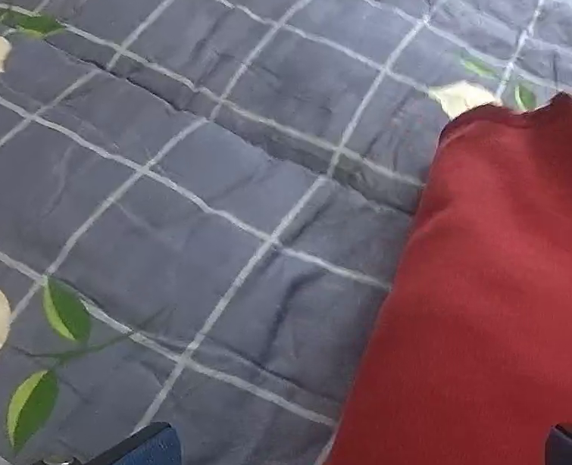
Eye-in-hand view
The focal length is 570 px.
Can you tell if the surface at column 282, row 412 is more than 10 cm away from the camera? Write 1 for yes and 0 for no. 1
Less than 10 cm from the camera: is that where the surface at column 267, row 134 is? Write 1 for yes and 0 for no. 0
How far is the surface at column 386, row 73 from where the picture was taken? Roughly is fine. approximately 33 cm
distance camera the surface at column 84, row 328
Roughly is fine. approximately 22 cm
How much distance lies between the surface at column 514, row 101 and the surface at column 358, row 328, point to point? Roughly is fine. approximately 19 cm
